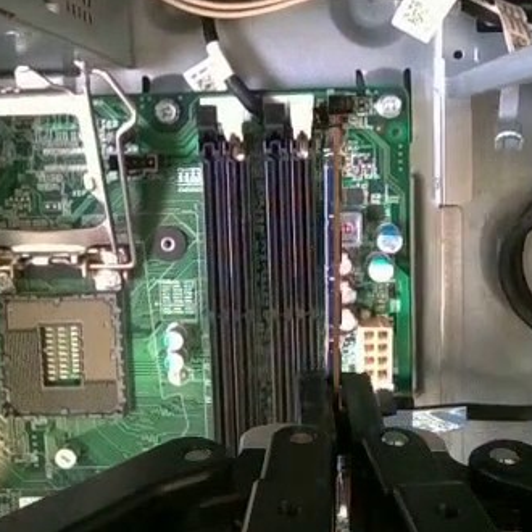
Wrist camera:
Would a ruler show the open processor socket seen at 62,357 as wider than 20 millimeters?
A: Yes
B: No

A

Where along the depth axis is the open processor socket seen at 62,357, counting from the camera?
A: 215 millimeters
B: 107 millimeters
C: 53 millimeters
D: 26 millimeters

A

